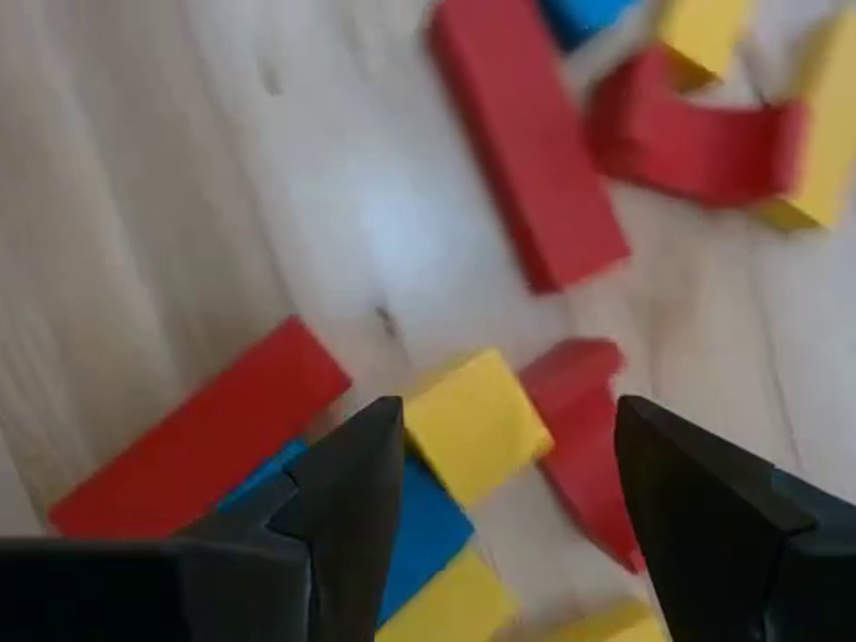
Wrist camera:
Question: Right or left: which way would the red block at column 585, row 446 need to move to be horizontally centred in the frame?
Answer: Left.

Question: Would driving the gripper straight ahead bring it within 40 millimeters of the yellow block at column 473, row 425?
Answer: Yes.

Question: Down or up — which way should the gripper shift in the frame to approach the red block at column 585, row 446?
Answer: Down.

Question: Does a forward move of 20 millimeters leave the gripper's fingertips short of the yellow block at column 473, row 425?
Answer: Yes.

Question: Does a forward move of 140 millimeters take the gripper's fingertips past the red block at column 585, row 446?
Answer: Yes.

